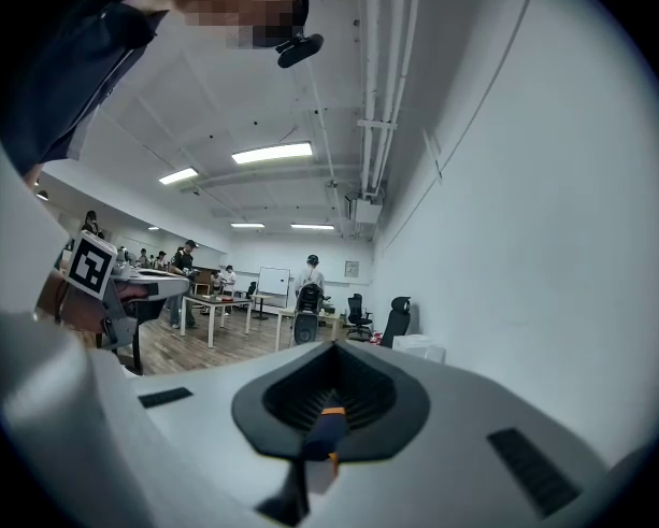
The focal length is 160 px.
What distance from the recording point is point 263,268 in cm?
539.9

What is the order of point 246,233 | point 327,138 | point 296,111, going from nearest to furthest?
point 296,111, point 327,138, point 246,233

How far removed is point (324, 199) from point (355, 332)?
3672 millimetres

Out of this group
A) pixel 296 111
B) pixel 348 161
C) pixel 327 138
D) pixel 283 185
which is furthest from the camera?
pixel 283 185

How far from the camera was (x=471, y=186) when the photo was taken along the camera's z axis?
0.693 m

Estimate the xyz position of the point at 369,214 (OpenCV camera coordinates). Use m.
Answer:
(0.842, -1.051, 3.291)

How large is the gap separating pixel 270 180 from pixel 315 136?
54.04 inches

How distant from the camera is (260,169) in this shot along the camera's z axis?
9.806 feet

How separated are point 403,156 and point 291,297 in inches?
190.04

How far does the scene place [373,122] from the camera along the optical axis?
119.7 cm

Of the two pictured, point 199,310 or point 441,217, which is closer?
point 441,217

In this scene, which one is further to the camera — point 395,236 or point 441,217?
point 395,236

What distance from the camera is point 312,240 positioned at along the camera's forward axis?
537.1 cm

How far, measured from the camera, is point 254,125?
80.90 inches

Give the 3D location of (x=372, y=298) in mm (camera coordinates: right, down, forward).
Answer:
(1261, 1017, 4623)

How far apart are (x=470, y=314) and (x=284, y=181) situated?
3.657 metres

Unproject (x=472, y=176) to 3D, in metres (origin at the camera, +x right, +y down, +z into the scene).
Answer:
(0.817, -0.498, 0.670)

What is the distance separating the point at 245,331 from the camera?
3284mm

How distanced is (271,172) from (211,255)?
399.6 cm

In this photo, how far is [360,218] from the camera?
355.1 centimetres

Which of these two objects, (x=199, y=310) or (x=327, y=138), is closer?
(x=327, y=138)

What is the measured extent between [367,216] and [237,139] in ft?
9.943

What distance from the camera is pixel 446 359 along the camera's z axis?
32.48 inches
